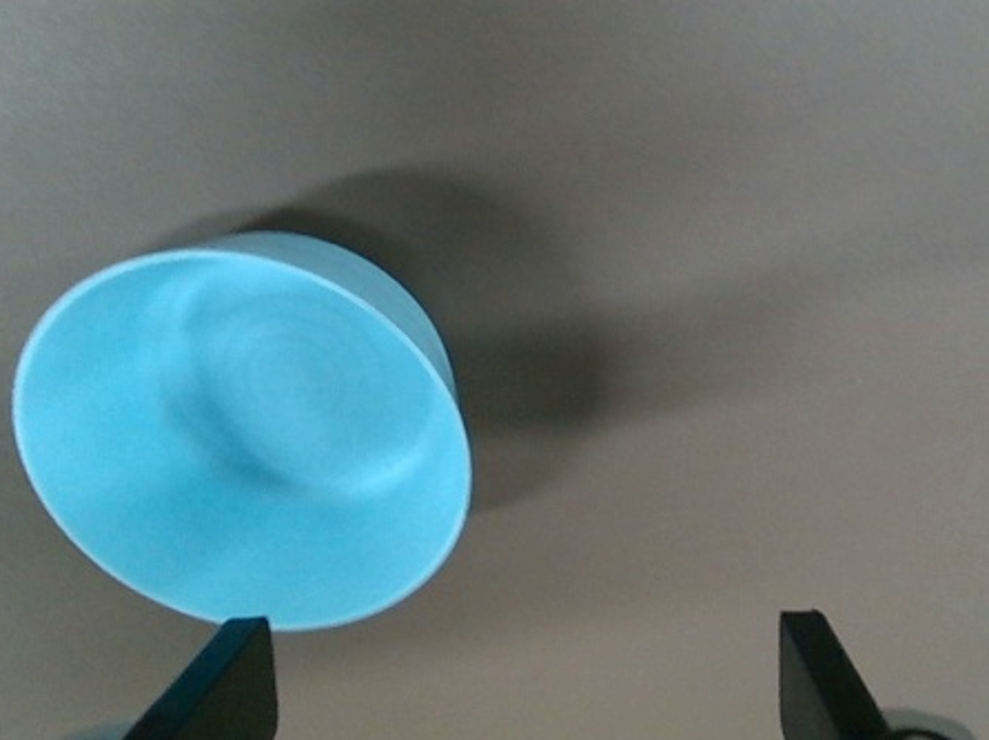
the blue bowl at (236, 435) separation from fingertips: 15.7 centimeters.
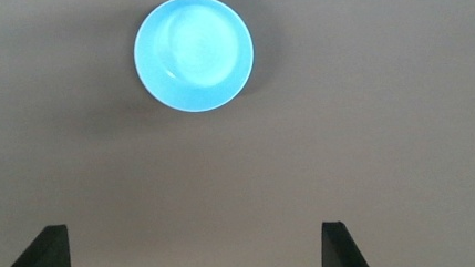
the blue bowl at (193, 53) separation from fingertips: 32.5 centimeters.
